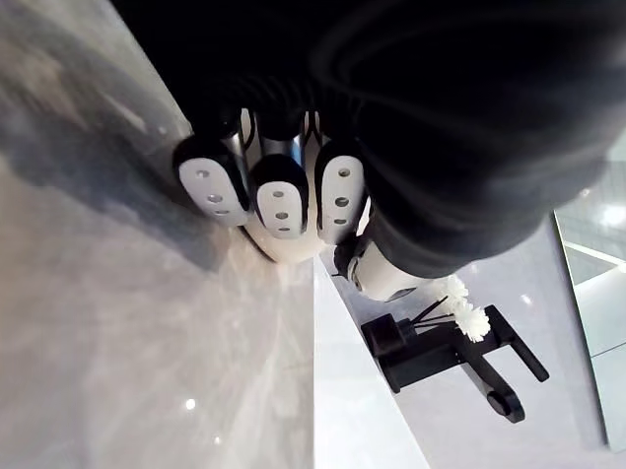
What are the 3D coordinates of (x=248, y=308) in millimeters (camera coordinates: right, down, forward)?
(-25, 30, 118)

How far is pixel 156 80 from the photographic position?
0.130 m

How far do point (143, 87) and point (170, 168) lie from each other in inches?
1.39

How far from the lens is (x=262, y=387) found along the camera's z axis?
0.330 feet

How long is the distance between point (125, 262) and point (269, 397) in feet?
0.213

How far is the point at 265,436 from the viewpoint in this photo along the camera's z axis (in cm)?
9.2

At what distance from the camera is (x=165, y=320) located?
2.96 inches

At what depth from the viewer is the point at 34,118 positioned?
65mm

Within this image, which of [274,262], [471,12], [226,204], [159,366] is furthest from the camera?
[274,262]

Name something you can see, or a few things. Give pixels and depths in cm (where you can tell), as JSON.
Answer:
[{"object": "black faucet", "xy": [454, 350]}, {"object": "pale mug", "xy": [287, 249], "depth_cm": 16.8}]

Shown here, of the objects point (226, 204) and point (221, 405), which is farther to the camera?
point (226, 204)

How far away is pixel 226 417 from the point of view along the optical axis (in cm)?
8.0

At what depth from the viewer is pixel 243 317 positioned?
111 millimetres

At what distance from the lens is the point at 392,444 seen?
34.8 centimetres

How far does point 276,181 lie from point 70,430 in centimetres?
7.7

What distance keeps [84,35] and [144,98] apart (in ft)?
0.081

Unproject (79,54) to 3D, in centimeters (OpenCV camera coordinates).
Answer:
(-6.6, -5.0, 8.7)

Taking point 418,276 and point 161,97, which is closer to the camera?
point 418,276
